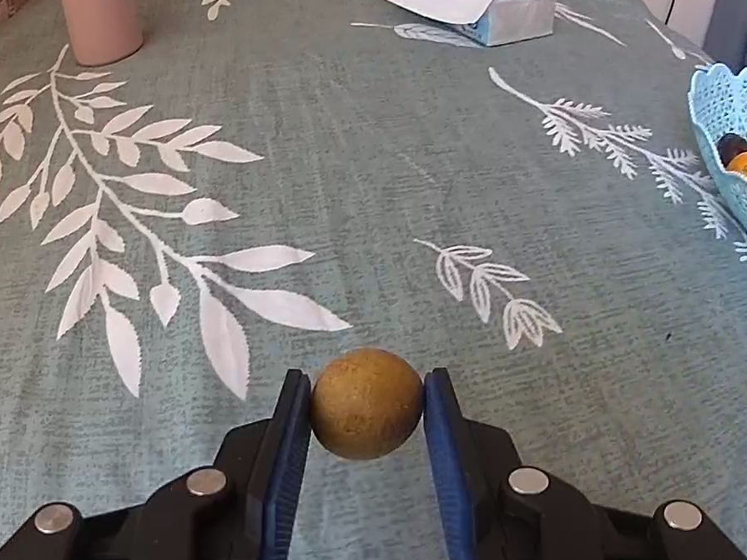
The brown fruit located at <370, 393> is approximately 0.025 metres in width.
A string stretched from the tissue box located at <522, 12> to the brown fruit located at <370, 393> would measure 0.394 metres.
Comparing the brown fruit located at <370, 393> and the tissue box located at <522, 12>, the smaller distance from the camera belongs to the brown fruit.
